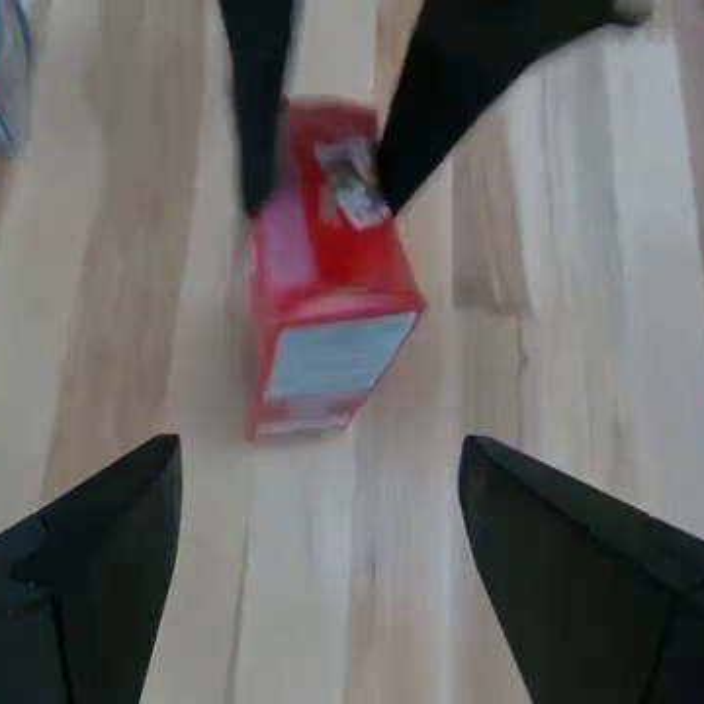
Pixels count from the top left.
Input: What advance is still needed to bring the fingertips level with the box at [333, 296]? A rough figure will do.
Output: 0.06 m
